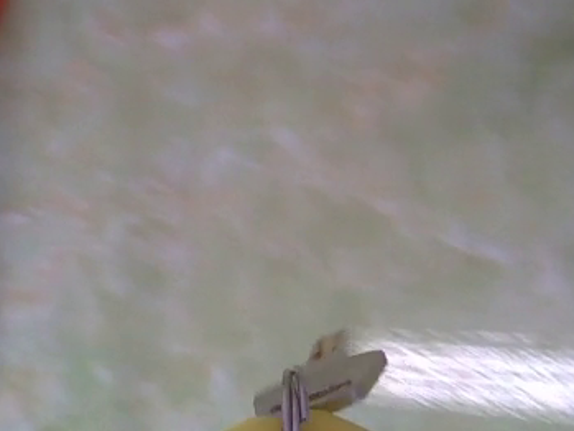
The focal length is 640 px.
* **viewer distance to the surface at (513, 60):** 18 cm.
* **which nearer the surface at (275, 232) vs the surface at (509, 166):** The surface at (509, 166).
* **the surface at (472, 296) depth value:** 20 cm.
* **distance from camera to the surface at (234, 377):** 27 cm.
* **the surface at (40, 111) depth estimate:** 31 cm.
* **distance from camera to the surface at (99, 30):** 27 cm.
